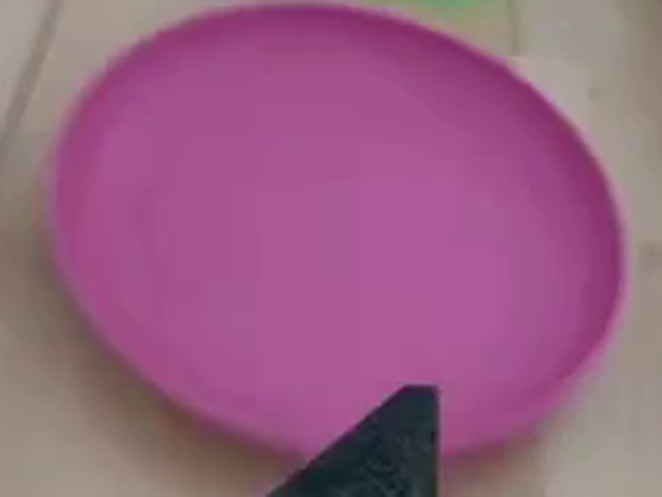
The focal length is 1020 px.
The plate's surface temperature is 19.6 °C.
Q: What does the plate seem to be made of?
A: It seems to be made of plastic.
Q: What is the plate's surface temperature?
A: The plate's surface temperature is 19.6 °C.
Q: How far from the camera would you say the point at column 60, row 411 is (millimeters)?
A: Close to 303 millimetres.
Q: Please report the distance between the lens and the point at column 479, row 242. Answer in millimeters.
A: Depth: 361 millimetres.
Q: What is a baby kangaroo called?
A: A joey
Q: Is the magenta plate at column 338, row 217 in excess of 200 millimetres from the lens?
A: Yes.
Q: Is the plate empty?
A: Yes, it's empty
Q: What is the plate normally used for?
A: Serving food
